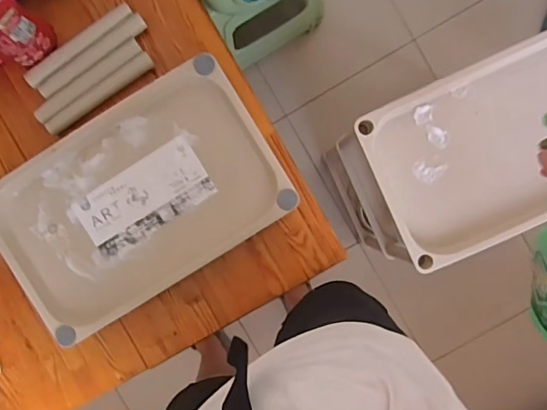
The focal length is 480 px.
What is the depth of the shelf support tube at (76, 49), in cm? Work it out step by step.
Endpoints: (27, 83), (128, 5)
Real size ≈ 20.7 cm
Size in pixels = √((128 - 27)² + (83 - 5)²) = 128 px
Distance from the camera = focal length × real size / size in pixels = 480 × 20.7 / 128 = 77.6 cm
